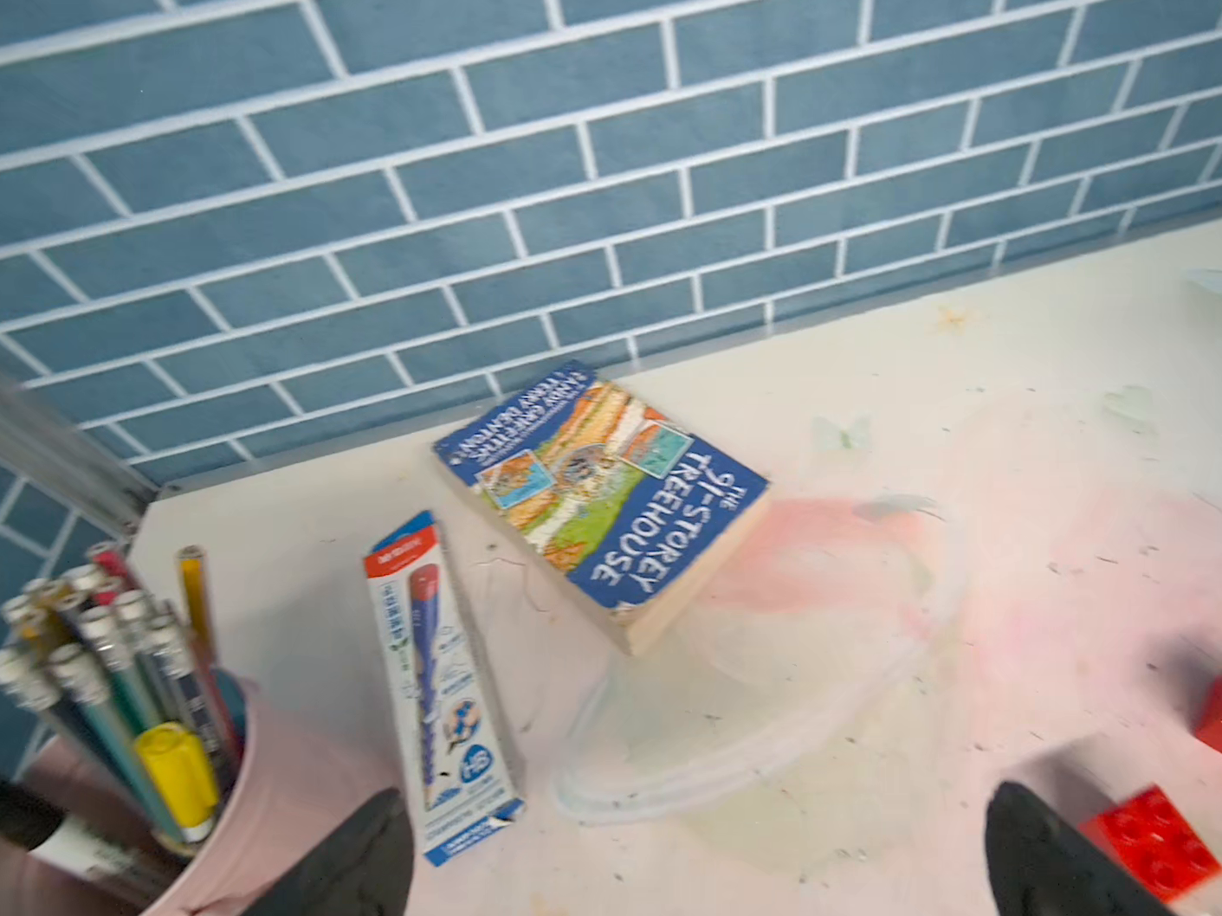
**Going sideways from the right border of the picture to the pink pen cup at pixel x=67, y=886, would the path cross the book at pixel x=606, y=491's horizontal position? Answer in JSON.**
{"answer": "yes"}

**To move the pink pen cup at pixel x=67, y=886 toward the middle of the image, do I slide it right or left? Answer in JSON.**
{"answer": "right"}

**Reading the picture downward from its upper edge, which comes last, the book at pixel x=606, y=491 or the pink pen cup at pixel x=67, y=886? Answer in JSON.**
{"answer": "the pink pen cup"}

